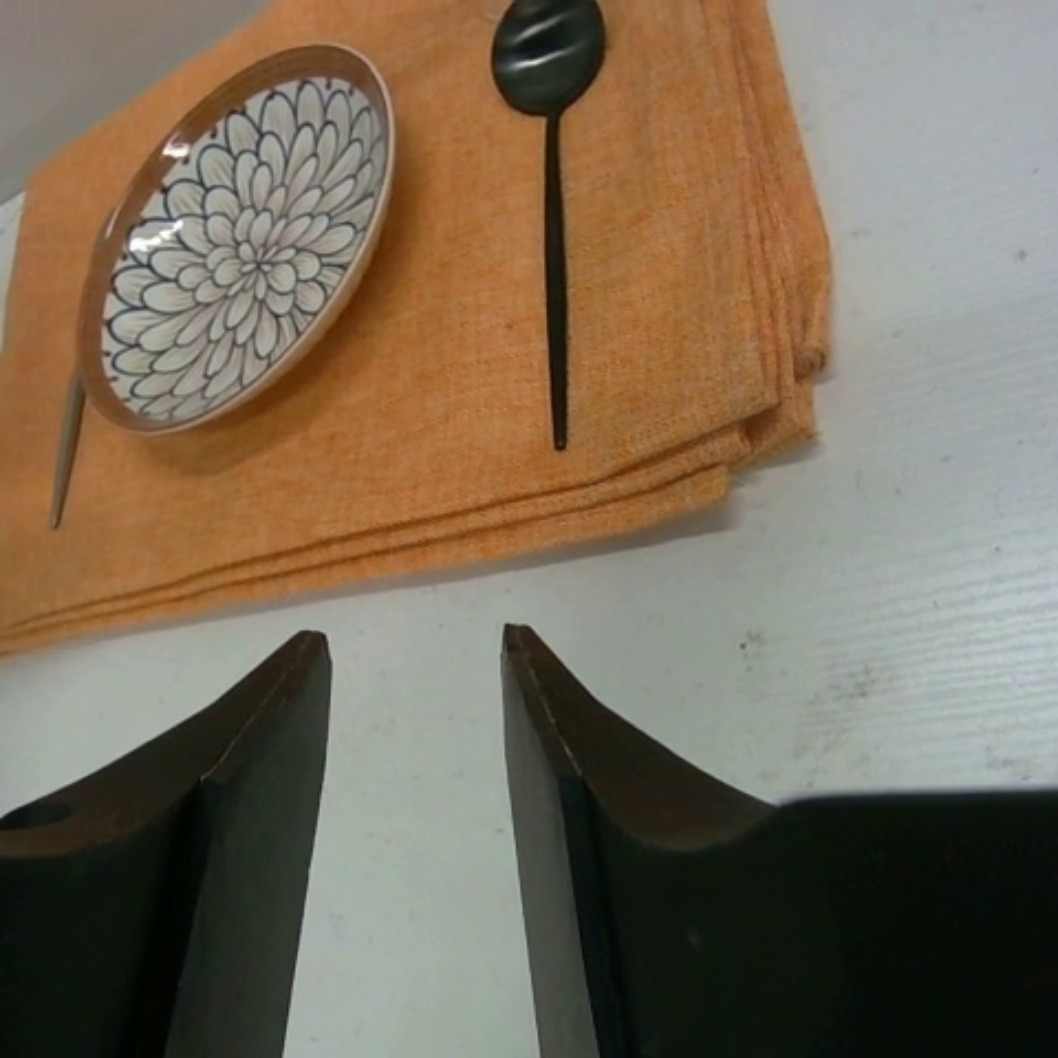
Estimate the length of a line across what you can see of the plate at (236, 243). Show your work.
Real span ≈ 20.1 cm
Edges: (101, 410), (377, 72)
Span in the image = sqrt((377 - 101)^2 + (410 - 72)^2) = 436 px
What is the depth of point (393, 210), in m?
0.389
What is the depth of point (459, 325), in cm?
34.3
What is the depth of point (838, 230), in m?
0.281
